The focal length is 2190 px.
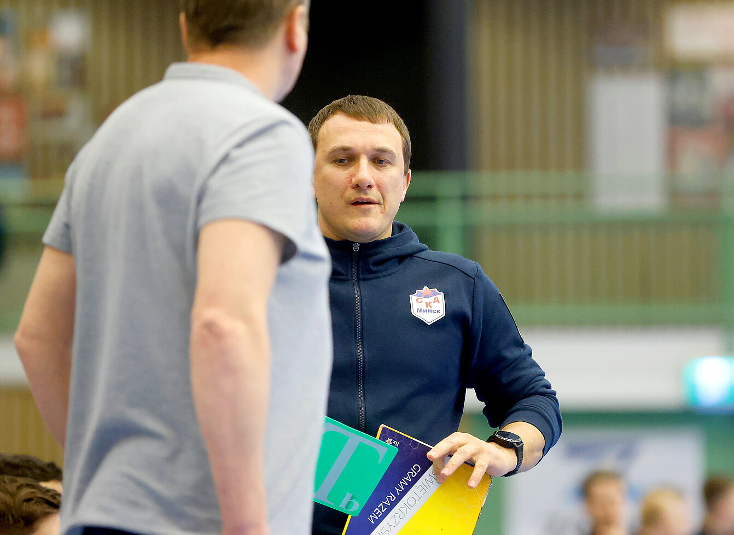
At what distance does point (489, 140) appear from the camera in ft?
66.1

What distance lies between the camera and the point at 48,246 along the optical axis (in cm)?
354

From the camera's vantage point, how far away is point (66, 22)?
20544 millimetres

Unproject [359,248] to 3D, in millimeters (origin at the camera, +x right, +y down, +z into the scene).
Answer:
(-16, -41, 4712)

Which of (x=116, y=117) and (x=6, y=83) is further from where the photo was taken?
(x=6, y=83)

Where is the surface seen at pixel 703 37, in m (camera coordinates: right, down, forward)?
(3.07, -2.09, 19.94)

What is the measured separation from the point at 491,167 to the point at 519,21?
140 cm

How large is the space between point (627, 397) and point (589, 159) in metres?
3.68

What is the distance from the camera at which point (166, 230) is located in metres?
3.20

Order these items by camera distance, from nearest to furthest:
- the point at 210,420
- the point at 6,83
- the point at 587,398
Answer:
the point at 210,420 → the point at 587,398 → the point at 6,83

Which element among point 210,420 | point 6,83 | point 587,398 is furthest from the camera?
point 6,83

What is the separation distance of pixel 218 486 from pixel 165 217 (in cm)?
41

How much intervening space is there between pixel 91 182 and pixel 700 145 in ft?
55.1

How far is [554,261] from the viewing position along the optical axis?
62.9 ft

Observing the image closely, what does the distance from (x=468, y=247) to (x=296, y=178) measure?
48.9 feet

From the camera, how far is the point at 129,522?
10.5 feet

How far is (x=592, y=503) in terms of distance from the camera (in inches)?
530

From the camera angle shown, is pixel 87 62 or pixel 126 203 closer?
pixel 126 203

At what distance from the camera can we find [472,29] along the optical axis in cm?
2024

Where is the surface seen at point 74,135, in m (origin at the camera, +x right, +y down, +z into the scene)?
(-2.73, -1.23, 20.48)

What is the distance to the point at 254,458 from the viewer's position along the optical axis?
3052 millimetres

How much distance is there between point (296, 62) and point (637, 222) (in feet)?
48.7

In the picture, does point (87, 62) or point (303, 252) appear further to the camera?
point (87, 62)
